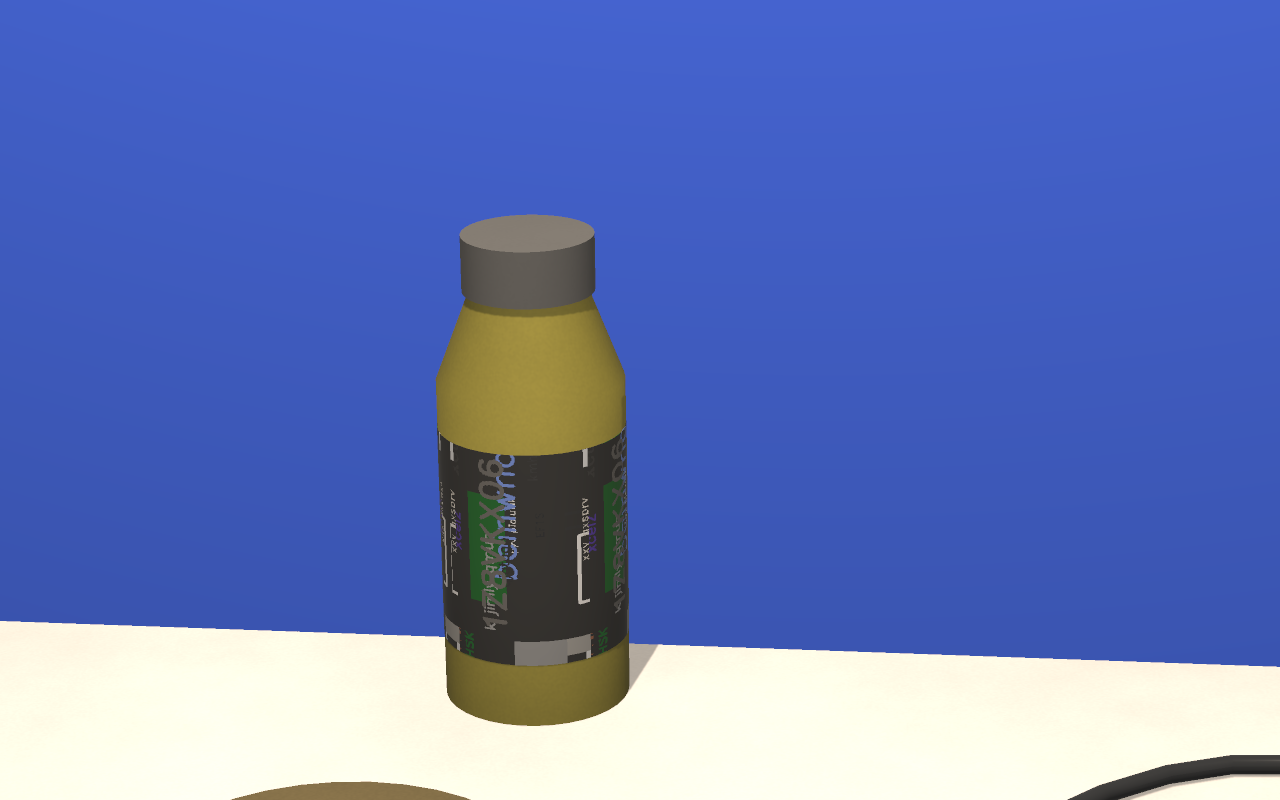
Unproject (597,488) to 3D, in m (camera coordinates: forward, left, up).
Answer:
(0.665, 0.009, -0.020)

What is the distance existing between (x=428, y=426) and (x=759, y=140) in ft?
0.487

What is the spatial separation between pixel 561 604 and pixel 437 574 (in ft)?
1.121

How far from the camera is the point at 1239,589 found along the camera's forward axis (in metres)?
0.976

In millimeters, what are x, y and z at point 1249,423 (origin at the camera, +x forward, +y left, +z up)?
(957, -196, -8)

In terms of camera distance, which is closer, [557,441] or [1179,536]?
[557,441]

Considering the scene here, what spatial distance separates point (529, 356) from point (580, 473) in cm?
2.9

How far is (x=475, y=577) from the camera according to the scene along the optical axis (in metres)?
0.670

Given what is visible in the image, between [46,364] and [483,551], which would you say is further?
[46,364]

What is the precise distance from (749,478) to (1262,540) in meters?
0.168

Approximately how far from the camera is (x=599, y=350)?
662 mm

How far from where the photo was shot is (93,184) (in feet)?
3.196

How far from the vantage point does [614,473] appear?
26.34 inches

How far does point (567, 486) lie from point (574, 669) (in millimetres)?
45

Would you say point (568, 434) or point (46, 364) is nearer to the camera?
point (568, 434)

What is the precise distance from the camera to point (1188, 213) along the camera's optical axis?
937 millimetres

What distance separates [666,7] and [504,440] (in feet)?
1.016

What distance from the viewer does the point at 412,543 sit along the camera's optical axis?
39.53 inches

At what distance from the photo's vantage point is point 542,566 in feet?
2.182

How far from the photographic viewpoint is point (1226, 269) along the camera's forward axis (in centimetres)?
94.1

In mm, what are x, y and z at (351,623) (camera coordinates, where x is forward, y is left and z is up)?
(1016, 98, -76)
